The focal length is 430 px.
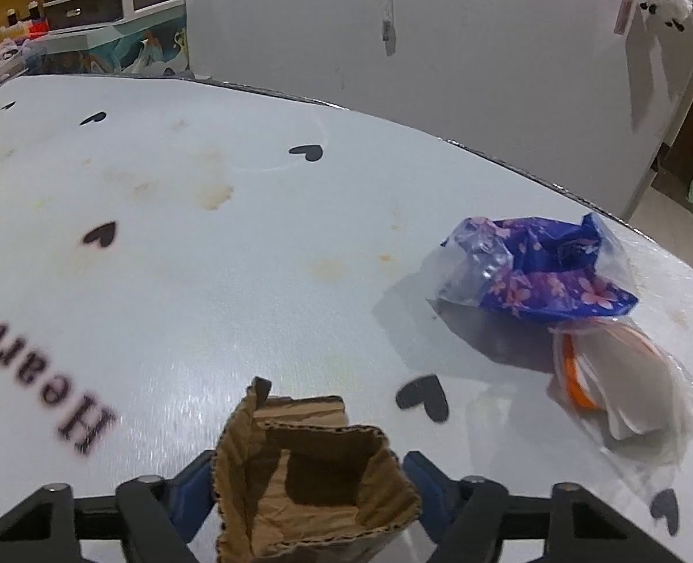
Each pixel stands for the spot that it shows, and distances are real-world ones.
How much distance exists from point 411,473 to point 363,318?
114 millimetres

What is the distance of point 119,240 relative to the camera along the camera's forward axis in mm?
253

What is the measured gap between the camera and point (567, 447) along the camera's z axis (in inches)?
7.17

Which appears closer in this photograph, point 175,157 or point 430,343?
point 430,343

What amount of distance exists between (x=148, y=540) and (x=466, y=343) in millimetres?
187

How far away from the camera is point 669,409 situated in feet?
0.493

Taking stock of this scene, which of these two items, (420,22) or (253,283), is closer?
(253,283)

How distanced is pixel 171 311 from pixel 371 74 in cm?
81.6

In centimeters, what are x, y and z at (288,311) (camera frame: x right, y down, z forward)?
(-3.0, 1.6, 22.3)

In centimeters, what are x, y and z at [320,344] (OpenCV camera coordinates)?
(-1.3, 3.1, 21.0)

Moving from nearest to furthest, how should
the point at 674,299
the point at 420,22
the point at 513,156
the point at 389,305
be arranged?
the point at 389,305, the point at 674,299, the point at 420,22, the point at 513,156

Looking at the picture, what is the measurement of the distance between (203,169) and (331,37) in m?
0.705

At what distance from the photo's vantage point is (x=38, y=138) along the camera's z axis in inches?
14.10

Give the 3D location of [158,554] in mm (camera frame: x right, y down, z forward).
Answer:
(-32, 46, 57)

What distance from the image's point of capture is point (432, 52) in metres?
0.770

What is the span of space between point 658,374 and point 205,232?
0.263 metres

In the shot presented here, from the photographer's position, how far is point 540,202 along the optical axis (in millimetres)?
322

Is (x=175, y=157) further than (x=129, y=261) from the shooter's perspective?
Yes

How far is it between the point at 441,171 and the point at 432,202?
4.7 centimetres

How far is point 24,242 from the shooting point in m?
0.248

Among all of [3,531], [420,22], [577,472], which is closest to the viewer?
[3,531]

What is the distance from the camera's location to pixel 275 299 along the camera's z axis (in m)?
0.228

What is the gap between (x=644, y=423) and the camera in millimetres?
163
